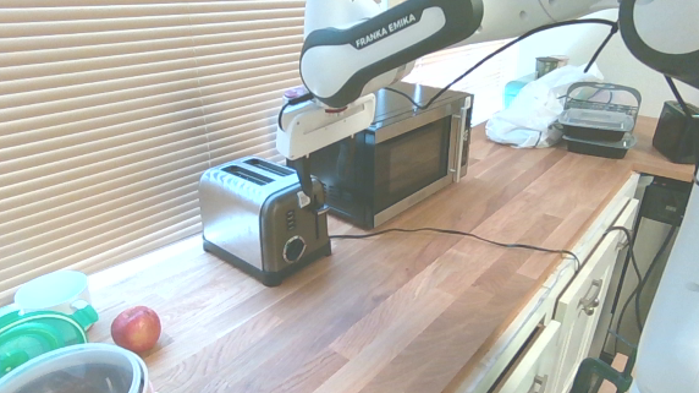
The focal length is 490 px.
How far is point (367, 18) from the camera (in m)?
0.672
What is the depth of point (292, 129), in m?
0.751
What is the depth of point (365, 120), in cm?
87.3
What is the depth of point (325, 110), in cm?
78.4
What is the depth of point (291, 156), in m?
0.779
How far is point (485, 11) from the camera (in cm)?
50.5
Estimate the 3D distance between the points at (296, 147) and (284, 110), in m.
0.063
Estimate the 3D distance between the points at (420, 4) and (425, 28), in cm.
2.5
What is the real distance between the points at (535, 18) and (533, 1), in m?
0.021
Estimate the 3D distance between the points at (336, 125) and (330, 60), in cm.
22.5
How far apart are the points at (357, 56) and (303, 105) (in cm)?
20.0
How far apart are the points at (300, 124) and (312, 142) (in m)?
0.049
